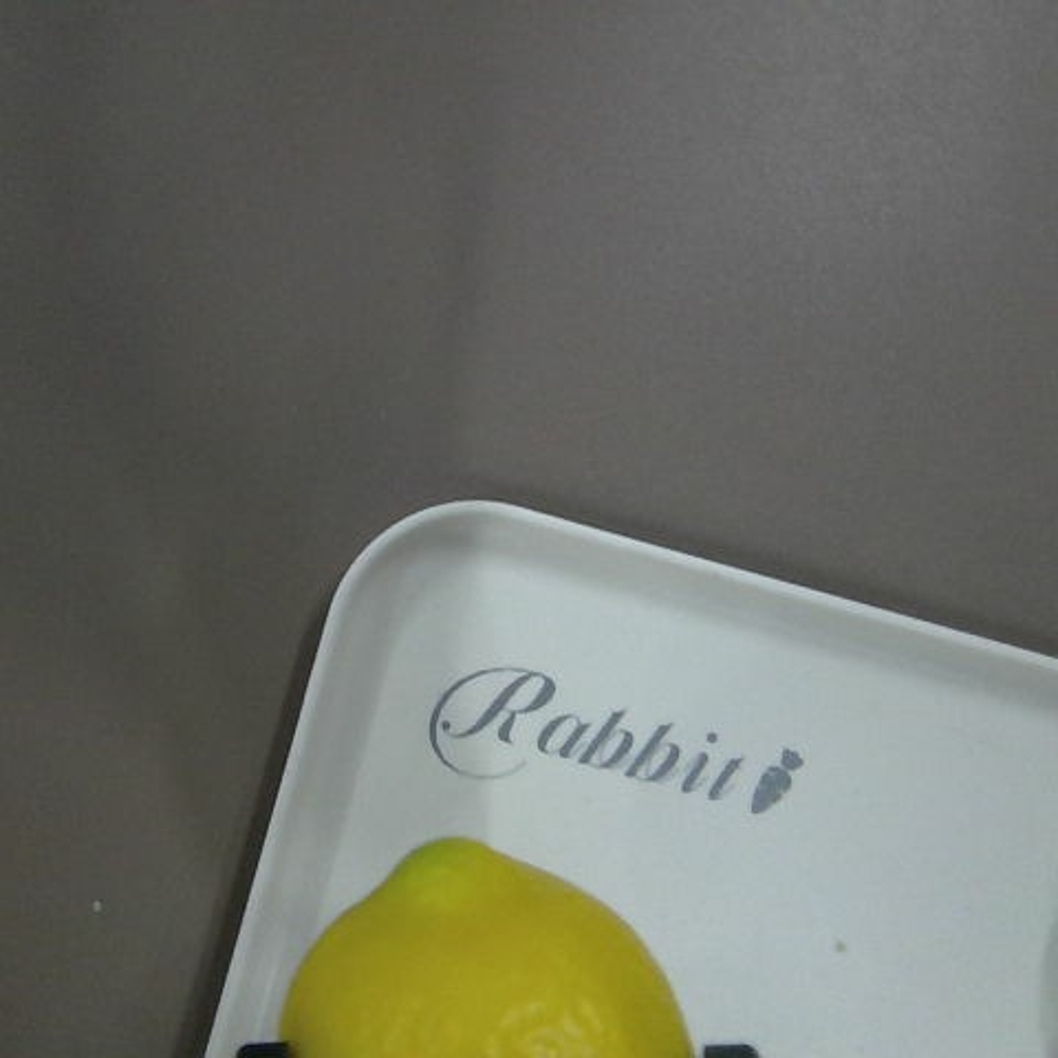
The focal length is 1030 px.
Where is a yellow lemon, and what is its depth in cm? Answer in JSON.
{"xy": [474, 957], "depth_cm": 14.7}
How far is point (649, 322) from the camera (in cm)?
25.1
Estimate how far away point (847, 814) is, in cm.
24.3
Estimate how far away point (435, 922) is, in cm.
15.5
